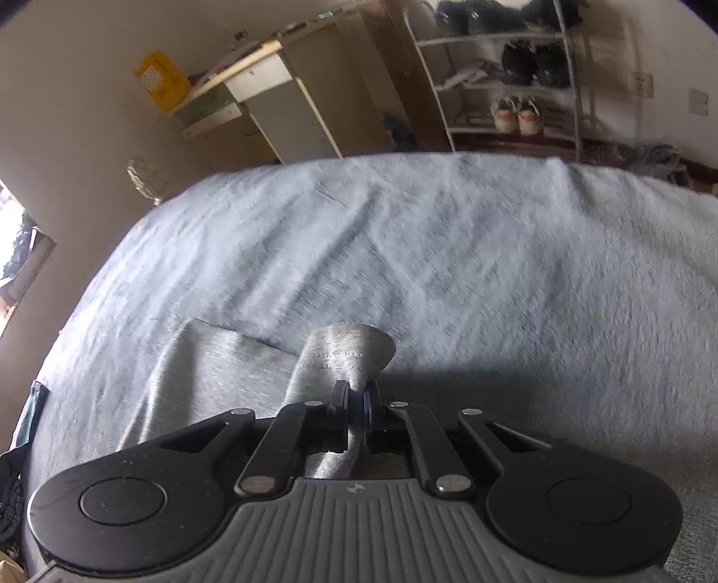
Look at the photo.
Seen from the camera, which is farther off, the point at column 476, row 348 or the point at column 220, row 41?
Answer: It would be the point at column 220, row 41.
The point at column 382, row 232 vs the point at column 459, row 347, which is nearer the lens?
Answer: The point at column 459, row 347 is closer.
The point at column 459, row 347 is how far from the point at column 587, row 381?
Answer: About 7.8 cm.
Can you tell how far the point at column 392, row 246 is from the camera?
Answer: It's about 27.0 cm away.
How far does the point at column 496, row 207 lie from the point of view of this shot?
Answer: Depth: 25.2 cm.
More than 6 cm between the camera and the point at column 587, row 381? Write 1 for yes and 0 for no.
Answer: 1
